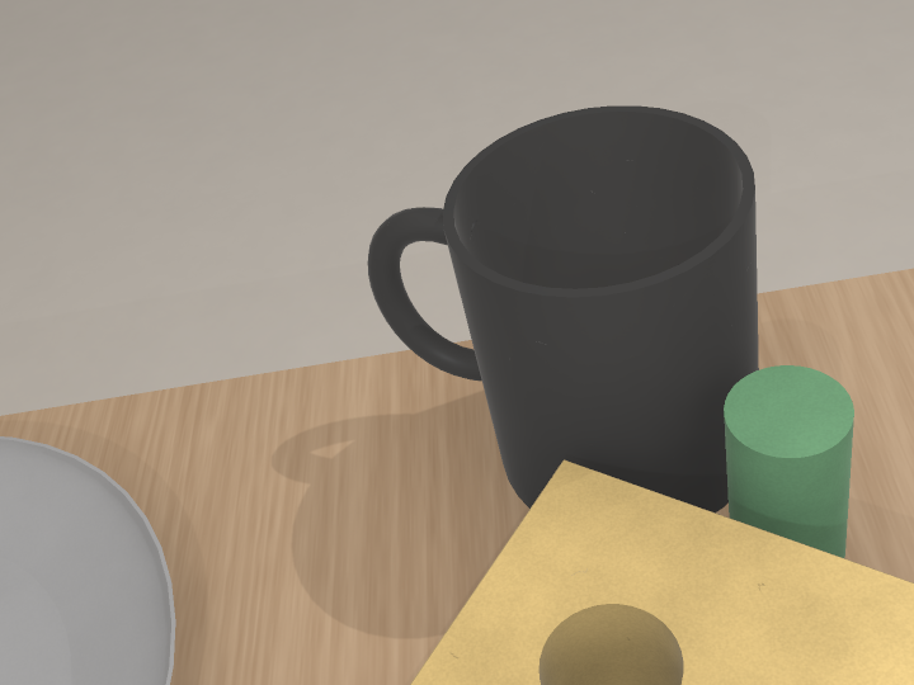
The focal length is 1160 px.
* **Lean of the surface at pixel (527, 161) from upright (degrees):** 0
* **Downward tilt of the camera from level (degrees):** 42
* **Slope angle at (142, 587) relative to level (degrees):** 23
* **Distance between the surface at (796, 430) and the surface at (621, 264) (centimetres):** 9.9
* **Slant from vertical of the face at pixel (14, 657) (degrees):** 90
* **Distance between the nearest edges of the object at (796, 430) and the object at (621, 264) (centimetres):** 0.6
